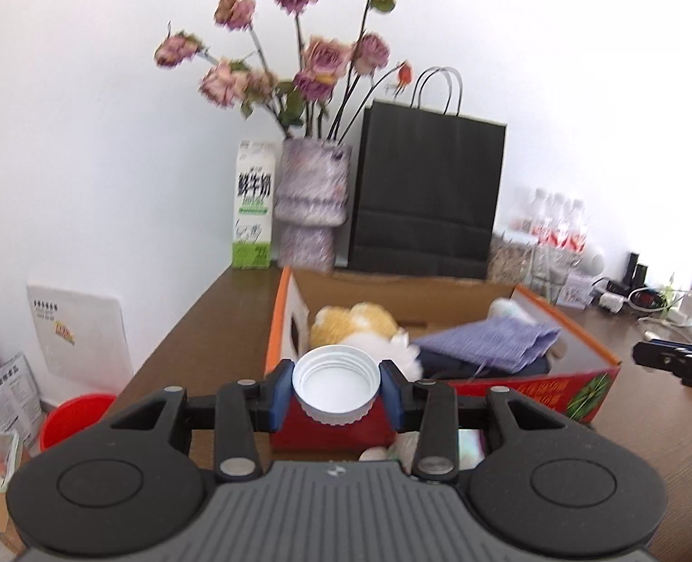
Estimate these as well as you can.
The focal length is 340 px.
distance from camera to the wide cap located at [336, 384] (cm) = 13.6
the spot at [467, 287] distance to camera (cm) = 44.3
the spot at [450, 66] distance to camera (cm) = 58.4
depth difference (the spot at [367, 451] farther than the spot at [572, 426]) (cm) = 15.9
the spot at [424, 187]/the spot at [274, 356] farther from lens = spot at [424, 187]
